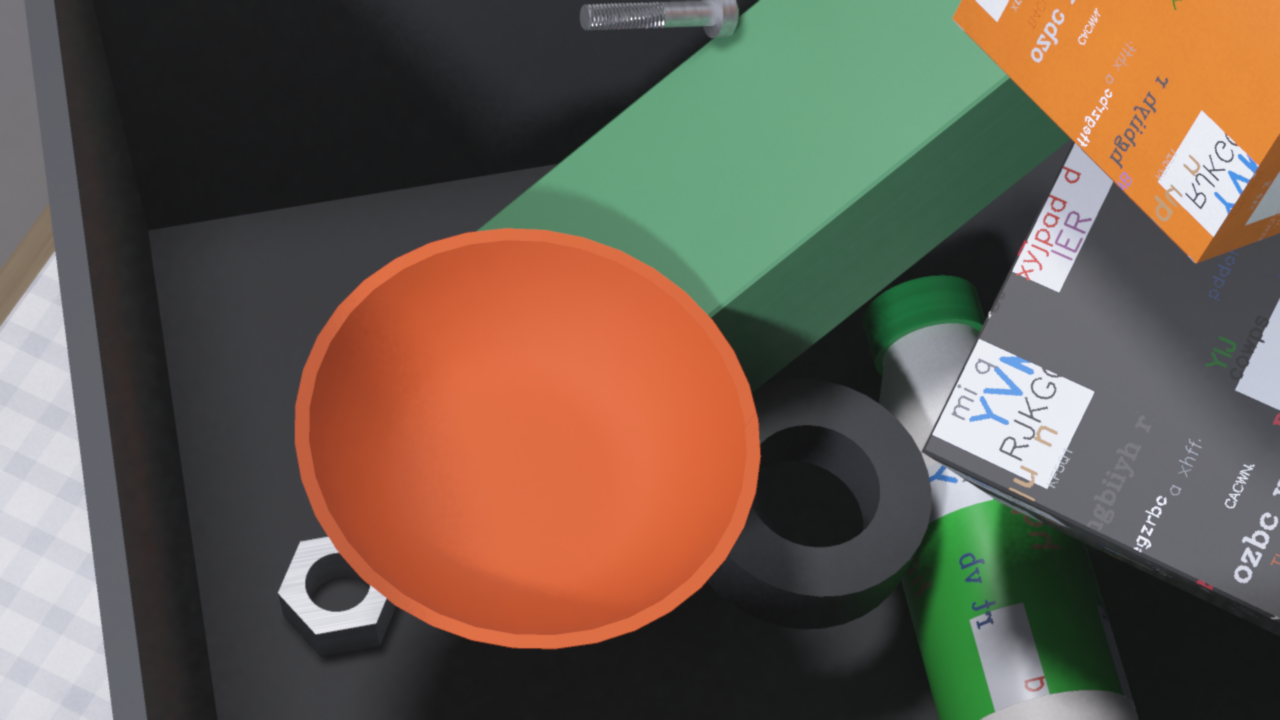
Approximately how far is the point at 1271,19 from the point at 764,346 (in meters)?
0.184

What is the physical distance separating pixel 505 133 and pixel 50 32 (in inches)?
9.51

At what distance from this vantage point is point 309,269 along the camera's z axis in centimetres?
82.1

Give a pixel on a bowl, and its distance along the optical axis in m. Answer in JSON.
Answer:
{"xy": [527, 438], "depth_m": 0.686}

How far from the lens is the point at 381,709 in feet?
2.484

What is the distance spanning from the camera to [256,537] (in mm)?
781

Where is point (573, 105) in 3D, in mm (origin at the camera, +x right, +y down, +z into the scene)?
(-18, -67, 816)

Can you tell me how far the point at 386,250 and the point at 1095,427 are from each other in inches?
9.54

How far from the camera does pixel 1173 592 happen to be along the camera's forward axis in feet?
2.541

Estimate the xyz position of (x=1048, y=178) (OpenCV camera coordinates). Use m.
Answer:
(0.111, -0.049, 0.837)

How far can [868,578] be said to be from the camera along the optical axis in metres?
0.714

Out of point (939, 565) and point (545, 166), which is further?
point (545, 166)

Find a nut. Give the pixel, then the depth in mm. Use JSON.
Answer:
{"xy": [320, 622], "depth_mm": 754}

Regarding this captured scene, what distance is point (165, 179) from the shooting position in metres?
0.808

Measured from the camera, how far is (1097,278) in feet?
2.152

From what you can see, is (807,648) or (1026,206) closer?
(807,648)

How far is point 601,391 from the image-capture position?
0.693 m

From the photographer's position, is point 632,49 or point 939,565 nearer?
point 939,565

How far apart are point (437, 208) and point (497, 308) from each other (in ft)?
0.475
